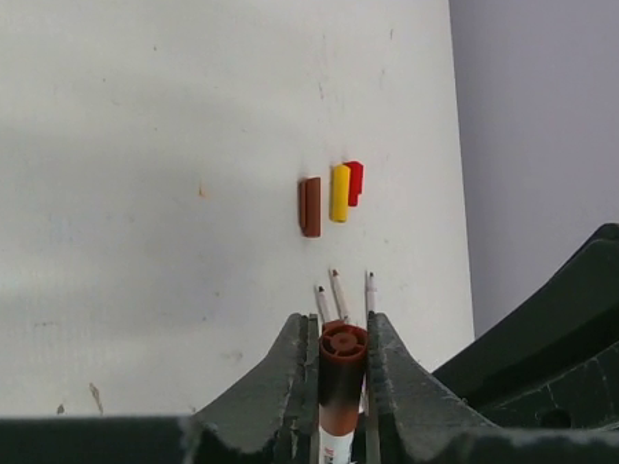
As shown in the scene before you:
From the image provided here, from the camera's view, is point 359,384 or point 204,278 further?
point 204,278

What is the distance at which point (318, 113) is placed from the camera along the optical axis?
400 mm

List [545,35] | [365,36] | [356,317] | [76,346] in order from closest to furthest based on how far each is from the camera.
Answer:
[76,346] < [356,317] < [365,36] < [545,35]

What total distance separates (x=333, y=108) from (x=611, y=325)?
0.300 metres

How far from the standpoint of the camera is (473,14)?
2.198ft

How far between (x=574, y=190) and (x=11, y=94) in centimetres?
56.4

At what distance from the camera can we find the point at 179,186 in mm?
288

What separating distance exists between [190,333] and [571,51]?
54.9 centimetres

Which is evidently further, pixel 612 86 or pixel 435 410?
pixel 612 86

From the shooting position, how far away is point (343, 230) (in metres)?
0.413

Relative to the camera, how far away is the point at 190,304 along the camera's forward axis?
0.286 metres

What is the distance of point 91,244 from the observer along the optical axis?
24.5 cm

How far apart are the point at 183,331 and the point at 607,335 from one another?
20.0 cm

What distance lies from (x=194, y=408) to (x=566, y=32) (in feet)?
1.901

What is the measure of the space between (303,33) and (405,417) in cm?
36.1

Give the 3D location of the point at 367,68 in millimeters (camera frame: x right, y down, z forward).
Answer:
(51, -140, 468)

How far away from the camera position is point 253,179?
336mm

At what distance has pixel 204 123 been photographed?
307 mm

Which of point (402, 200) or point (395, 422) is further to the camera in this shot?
point (402, 200)

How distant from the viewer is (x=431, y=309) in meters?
0.532

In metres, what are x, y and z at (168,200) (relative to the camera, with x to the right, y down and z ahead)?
(-0.072, -0.016, 0.282)

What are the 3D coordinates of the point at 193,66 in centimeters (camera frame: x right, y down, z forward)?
(-6.3, -9.0, 30.5)

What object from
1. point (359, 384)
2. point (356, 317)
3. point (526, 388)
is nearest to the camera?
point (359, 384)
